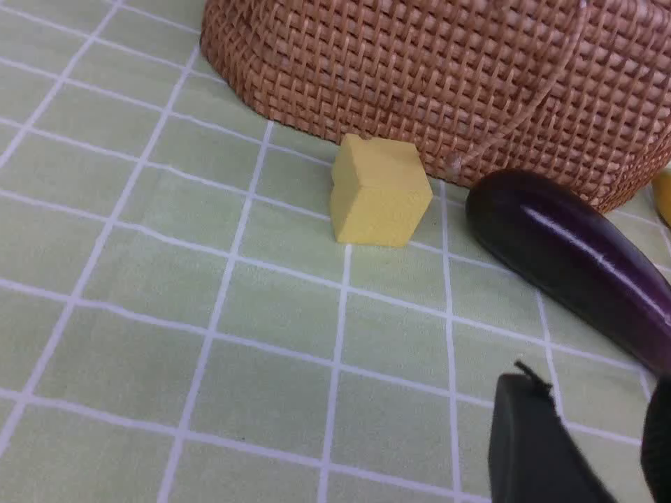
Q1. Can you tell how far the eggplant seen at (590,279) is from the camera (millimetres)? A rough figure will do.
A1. 280 millimetres

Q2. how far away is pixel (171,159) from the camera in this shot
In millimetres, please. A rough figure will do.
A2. 289 millimetres

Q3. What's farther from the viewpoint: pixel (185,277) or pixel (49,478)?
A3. Pixel (185,277)

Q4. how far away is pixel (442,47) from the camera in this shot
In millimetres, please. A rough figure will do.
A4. 280 millimetres

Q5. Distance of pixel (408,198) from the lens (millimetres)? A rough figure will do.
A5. 271 millimetres

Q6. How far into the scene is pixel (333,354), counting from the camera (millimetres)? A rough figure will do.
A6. 244 millimetres

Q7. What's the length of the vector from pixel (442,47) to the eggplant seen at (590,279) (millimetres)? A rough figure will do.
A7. 123 millimetres

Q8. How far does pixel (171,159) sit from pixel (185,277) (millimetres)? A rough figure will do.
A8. 70 millimetres

